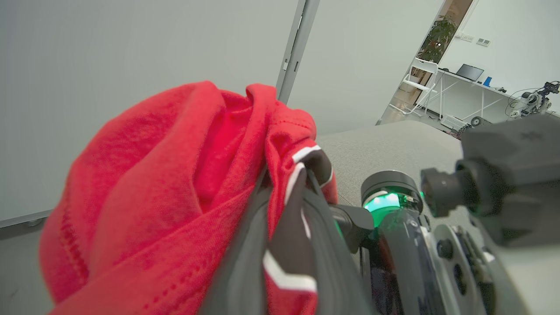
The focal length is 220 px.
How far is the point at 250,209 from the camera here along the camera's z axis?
7.6 cm

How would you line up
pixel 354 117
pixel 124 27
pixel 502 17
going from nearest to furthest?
pixel 124 27 → pixel 354 117 → pixel 502 17

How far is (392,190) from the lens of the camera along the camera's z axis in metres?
0.151

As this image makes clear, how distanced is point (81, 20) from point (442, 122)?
4204mm

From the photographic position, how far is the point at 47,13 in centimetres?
31.6

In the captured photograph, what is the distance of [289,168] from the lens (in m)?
0.086

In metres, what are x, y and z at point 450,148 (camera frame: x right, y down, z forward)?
(0.646, -0.010, 0.790)

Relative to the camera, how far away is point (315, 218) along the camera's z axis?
2.92 inches

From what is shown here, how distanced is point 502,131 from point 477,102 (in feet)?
13.643

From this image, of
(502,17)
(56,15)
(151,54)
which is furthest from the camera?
(502,17)

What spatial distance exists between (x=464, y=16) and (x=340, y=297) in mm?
4565

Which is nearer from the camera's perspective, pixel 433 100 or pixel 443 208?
pixel 443 208

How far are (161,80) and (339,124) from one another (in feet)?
2.932

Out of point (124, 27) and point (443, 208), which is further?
point (124, 27)

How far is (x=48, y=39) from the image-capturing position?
334mm

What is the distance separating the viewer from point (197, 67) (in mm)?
526

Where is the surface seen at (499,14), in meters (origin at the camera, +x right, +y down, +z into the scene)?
(2.990, -1.874, 2.690)

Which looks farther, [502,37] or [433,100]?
[433,100]

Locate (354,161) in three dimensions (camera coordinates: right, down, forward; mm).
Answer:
(183, 25, 523)

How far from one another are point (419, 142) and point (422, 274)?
0.807 m

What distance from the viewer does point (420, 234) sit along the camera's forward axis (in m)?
0.108

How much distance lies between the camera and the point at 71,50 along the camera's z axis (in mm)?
361

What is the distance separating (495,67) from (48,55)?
4296 millimetres
